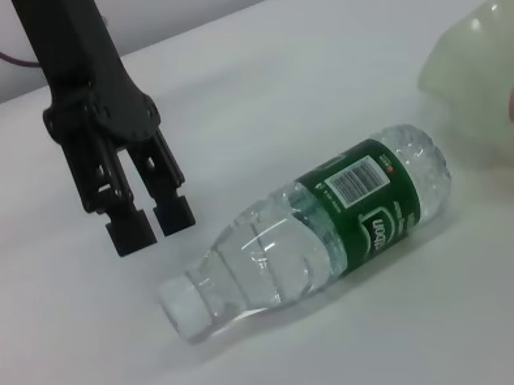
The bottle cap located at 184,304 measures 2 cm across.
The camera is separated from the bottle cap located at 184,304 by 42 cm.
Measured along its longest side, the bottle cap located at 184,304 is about 3 cm.
